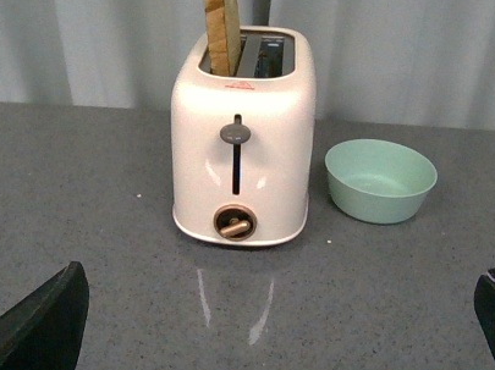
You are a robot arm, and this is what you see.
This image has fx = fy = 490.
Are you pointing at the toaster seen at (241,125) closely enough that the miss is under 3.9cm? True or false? false
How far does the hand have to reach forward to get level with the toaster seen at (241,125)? 28.4cm
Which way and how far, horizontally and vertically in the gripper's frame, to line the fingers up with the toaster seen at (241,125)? left: 0.3cm / down: 8.8cm
